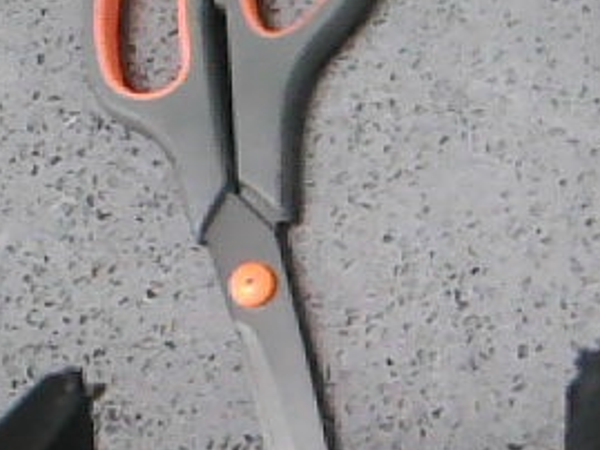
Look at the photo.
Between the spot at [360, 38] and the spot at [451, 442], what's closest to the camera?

The spot at [451, 442].

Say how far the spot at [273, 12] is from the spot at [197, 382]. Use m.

Close to 0.098 metres.

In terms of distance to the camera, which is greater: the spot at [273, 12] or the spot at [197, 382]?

The farther one is the spot at [273, 12].

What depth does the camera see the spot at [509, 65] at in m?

Depth: 0.254 metres.

